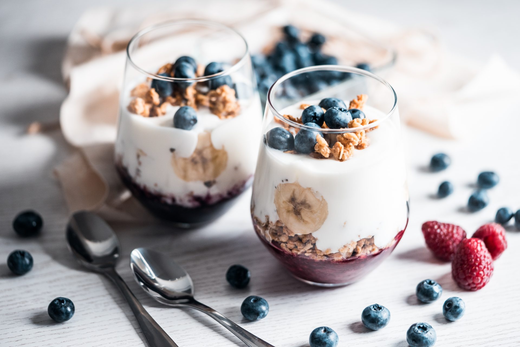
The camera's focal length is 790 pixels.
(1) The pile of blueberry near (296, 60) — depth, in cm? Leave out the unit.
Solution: 64.8
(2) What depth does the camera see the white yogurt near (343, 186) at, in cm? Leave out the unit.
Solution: 40.9
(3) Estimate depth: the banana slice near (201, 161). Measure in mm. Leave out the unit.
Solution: 466
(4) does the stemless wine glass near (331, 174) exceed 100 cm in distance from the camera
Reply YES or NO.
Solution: NO.
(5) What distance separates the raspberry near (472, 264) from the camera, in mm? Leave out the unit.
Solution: 450
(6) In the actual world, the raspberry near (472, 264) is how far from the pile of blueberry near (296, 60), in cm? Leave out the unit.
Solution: 26.2
